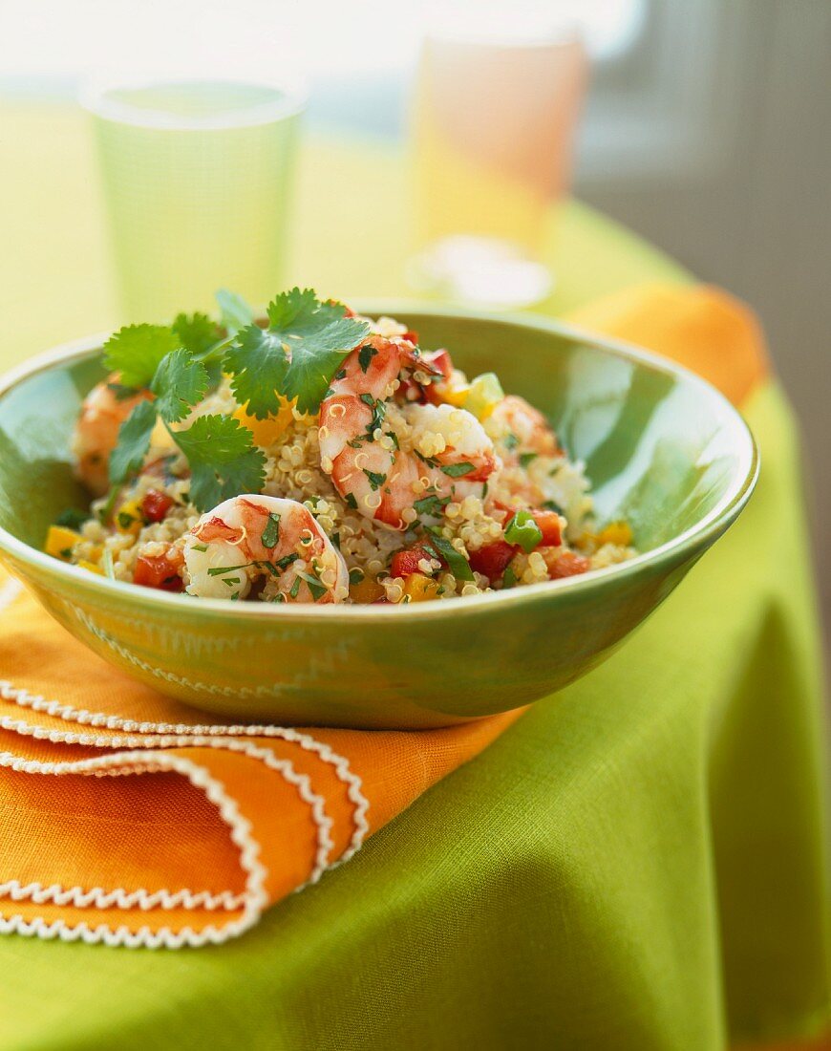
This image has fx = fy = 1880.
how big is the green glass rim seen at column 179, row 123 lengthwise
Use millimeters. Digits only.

80

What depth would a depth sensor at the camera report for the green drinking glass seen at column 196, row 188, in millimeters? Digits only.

647

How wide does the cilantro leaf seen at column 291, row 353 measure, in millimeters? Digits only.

36

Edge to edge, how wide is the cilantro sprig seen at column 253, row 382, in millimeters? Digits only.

47

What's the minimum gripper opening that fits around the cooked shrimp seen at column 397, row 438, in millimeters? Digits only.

43

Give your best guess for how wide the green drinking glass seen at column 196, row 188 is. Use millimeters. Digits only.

80

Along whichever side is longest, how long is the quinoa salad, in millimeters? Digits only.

142

